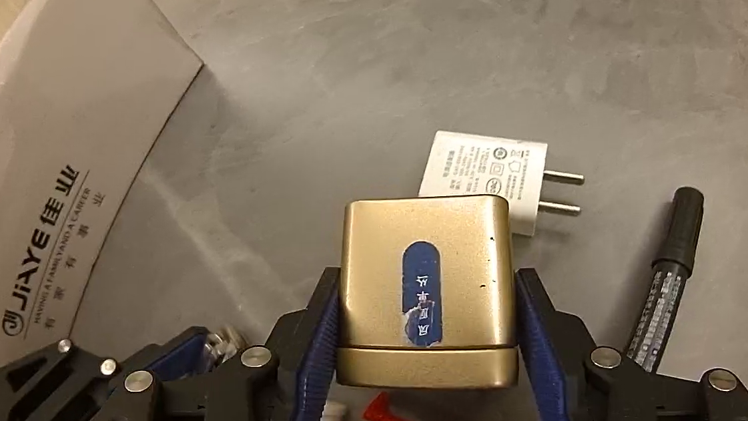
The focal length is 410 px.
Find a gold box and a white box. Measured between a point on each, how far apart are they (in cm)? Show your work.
Gold box: at (426, 284), depth ~ 10.1 cm
White box: at (107, 49), depth ~ 16.2 cm
Difference in the image plane ~ 19.3 cm
Depth difference = 16.2 - 10.1 = 6.1 cm
Total distance = sqrt(difference in the image plane**2 + depth difference**2) = sqrt(19.3**2 + 6.1**2) = 20.2 cm
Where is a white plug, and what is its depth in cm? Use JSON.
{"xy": [466, 164], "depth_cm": 14.6}
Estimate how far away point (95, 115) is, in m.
0.17
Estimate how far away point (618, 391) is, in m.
0.07
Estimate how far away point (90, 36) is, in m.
0.15
